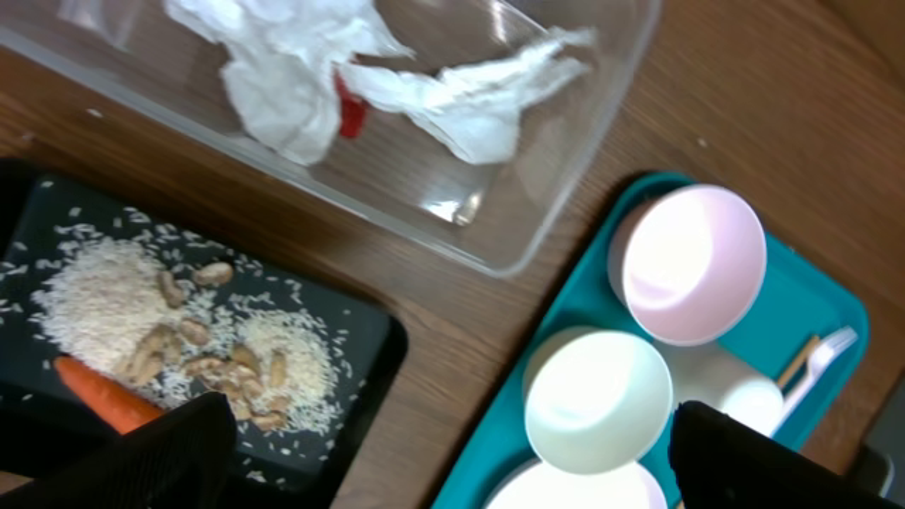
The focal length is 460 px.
What move in the plane at right angles to the fingers makes the tool tip face the black tray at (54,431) head-on, in mm? Format: JSON Use signs: + is right and up. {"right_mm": -279, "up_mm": -178}
What is the forward (approach-axis) distance from the jaw tips to the black tray, in mm? Format: JSON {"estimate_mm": 160}
How far must the end effector move forward until its tips are level with the cup at (598,383), in mm? Format: JSON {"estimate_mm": 222}
On which side, left or right, of the fingers is the cup at (598,383)? Format: JSON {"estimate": "right"}
